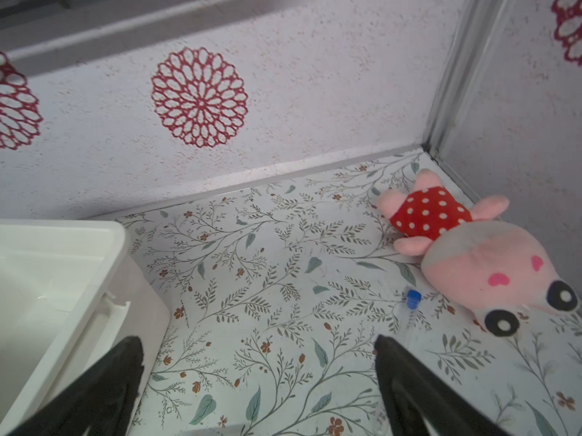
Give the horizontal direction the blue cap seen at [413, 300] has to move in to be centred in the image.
left
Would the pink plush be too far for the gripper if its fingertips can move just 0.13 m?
yes
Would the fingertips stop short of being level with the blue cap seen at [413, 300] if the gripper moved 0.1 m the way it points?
yes
